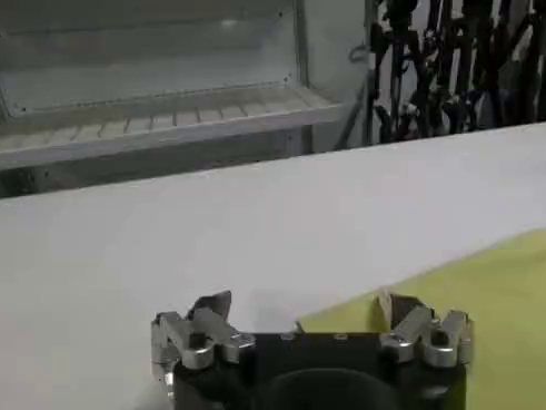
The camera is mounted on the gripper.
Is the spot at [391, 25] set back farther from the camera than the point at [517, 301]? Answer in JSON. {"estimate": true}
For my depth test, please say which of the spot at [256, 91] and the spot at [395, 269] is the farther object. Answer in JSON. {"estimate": "spot at [256, 91]"}
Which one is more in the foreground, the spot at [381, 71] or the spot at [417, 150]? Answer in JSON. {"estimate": "spot at [417, 150]"}
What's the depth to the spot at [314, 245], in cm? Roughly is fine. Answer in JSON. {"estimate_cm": 30}
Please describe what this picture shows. A black and silver gripper is positioned over a white surface with a yellow-green cloth on the right, while an empty shelf and a cluster of dark equipment appear in the background.
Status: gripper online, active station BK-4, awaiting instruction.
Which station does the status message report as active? The active station is BK-4.
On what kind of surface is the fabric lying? It is lying on a plain white surface.
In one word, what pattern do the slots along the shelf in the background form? Stripes
